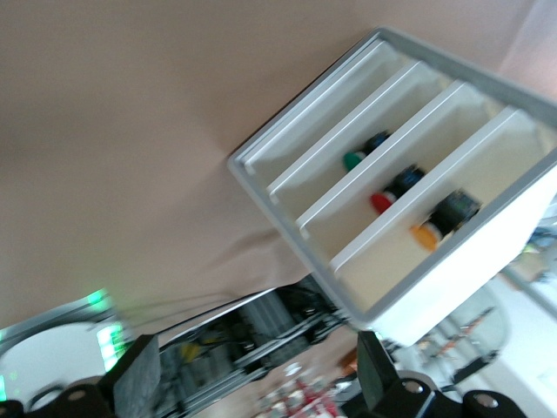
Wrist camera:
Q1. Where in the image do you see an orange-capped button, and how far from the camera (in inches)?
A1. (426, 233), 15.7 in

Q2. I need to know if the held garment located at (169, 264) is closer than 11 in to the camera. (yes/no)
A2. I can't spot any held garment.

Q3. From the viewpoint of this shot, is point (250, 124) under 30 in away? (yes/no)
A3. Yes.

